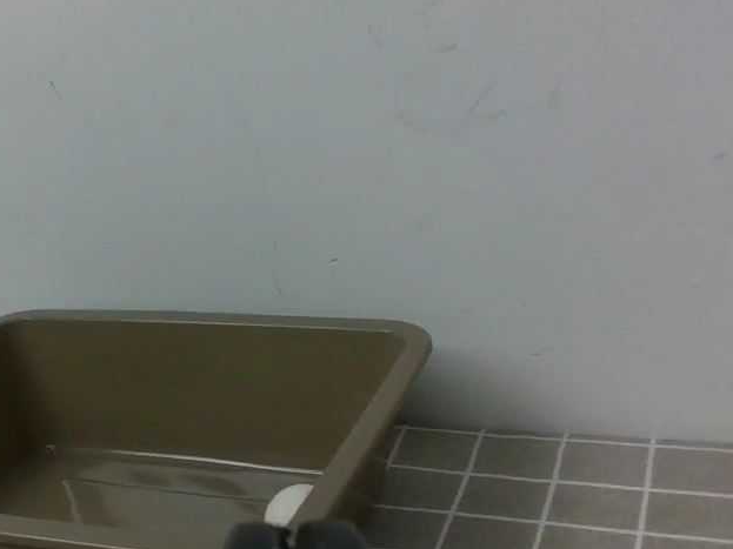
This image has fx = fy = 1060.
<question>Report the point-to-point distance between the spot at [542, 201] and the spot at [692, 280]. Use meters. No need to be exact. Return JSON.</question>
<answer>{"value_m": 0.09}</answer>
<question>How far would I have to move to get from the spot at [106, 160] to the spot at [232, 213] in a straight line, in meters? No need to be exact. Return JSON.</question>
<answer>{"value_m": 0.08}</answer>
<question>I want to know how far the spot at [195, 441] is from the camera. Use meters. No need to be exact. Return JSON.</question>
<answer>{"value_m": 0.66}</answer>
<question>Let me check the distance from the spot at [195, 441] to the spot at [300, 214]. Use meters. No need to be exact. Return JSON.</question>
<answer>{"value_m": 0.16}</answer>
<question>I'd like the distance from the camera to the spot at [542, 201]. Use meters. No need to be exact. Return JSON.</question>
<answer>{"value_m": 0.58}</answer>
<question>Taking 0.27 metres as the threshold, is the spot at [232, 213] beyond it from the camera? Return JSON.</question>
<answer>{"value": true}</answer>
